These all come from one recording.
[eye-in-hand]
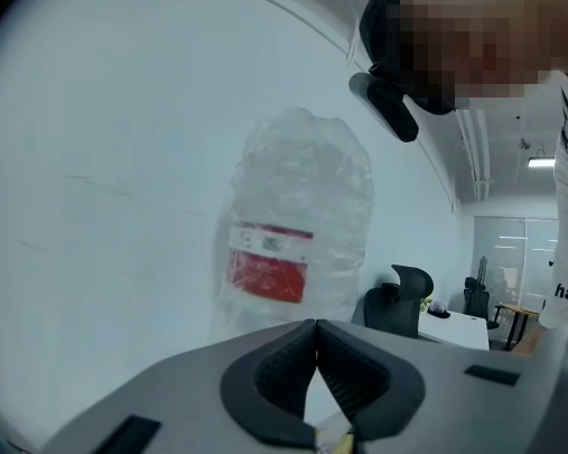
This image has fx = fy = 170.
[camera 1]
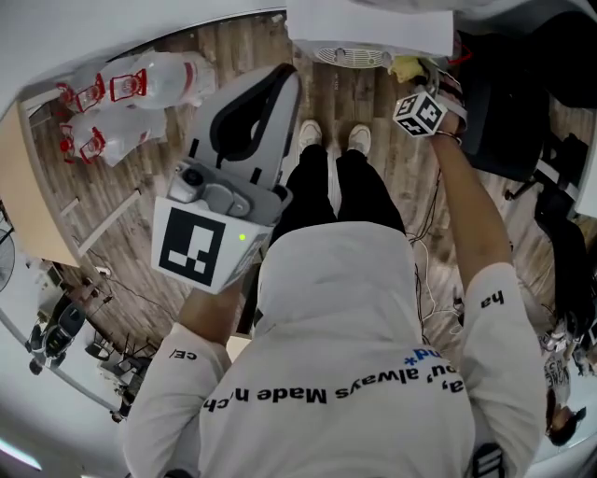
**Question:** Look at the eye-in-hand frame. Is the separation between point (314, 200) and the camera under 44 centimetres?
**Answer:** Yes

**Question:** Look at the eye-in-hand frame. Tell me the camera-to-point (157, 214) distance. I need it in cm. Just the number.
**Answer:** 34

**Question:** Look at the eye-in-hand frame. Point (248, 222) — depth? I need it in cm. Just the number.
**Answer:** 25

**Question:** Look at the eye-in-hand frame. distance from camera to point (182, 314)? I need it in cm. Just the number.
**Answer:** 34

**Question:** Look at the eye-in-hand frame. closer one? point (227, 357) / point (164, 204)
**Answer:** point (227, 357)

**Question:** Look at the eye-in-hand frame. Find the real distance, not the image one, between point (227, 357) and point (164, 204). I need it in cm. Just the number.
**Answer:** 38

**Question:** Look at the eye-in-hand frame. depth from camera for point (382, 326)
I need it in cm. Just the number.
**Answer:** 59

